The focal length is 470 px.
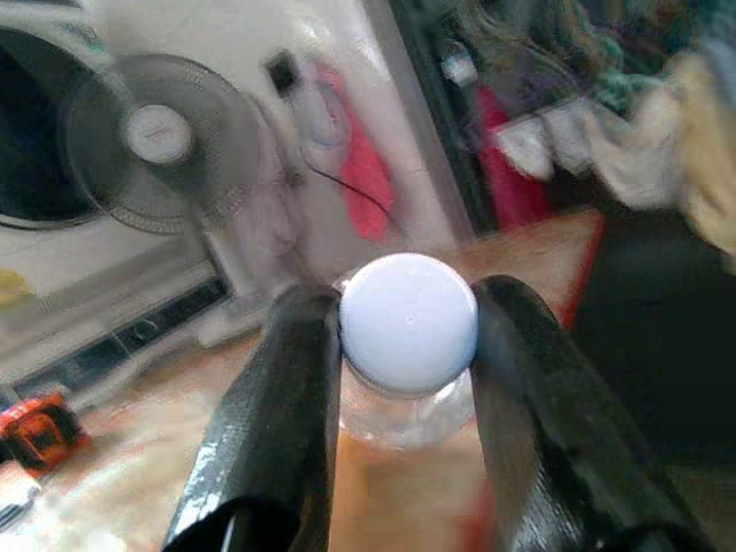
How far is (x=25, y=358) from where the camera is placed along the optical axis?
3.222ft

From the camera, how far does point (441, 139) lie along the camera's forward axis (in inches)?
39.94

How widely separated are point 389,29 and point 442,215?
39.3 cm

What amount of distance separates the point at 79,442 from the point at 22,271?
505 millimetres

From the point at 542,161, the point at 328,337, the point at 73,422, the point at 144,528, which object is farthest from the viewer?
the point at 542,161

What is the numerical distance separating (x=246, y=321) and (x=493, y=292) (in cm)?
85.4

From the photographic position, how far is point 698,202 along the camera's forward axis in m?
0.590

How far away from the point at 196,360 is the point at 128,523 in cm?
47.8

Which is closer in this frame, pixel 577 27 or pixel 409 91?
pixel 577 27

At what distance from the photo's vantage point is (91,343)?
3.494 feet

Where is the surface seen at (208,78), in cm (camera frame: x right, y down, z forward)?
(-31.0, -36.8, 86.3)

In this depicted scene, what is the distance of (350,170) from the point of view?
1032mm

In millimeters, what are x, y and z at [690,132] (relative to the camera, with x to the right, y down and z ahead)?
(393, -177, 573)

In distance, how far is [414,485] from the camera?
336 mm

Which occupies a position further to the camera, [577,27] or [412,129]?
[412,129]

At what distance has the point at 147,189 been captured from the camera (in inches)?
35.22

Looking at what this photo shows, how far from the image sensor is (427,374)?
85 millimetres

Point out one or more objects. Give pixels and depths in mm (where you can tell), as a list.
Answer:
- white cap (409,324): 88 mm
- clear plastic bottle (405,380)
